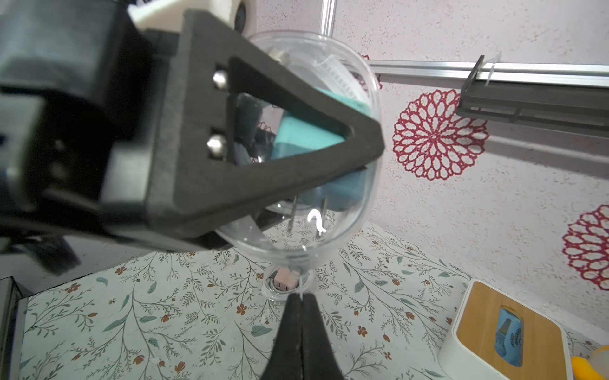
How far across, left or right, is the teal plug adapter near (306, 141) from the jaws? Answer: 0.1 cm to the right
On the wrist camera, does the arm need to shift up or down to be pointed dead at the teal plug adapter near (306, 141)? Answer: Up
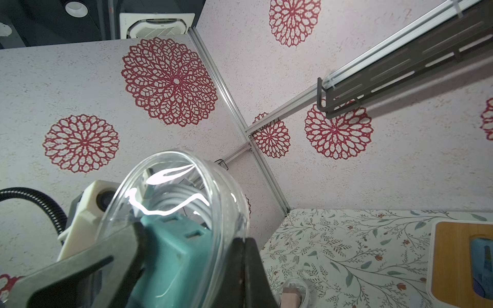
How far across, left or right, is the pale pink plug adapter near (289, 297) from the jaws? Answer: 10.9 cm to the right
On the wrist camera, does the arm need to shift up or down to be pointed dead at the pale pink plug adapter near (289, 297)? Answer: Down
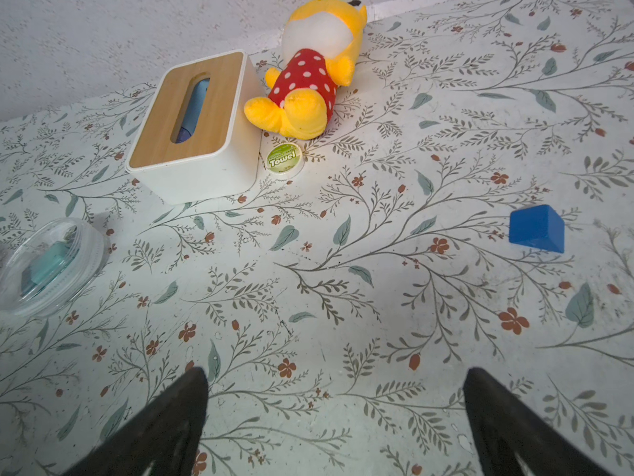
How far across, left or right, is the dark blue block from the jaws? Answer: 16.3 cm to the right
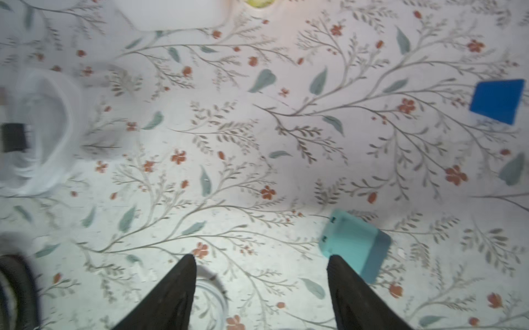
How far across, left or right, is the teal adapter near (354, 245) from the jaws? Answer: 7.6 cm to the right
